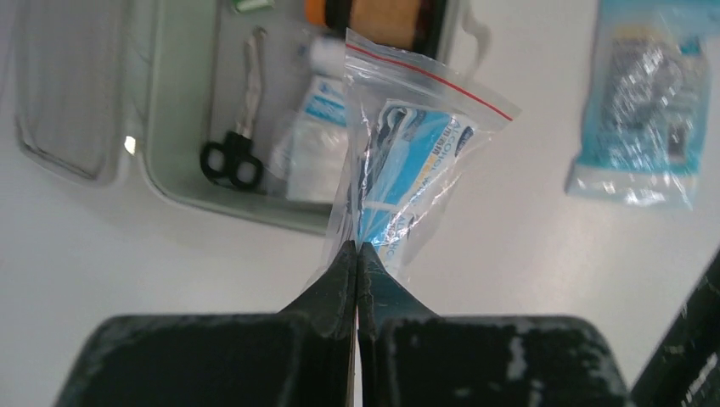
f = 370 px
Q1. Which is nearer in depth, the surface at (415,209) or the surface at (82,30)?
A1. The closer one is the surface at (415,209).

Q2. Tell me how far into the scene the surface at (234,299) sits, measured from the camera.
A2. The surface at (234,299) sits about 38 centimeters away.

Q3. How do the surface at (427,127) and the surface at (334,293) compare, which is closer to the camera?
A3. That would be the surface at (334,293).

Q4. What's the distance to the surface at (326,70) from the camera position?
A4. Approximately 30 centimeters.

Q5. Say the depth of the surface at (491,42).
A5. The depth is 31 centimeters.

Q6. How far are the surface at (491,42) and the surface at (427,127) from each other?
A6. My estimate is 21 centimeters.

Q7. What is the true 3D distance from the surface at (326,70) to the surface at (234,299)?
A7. approx 25 centimeters

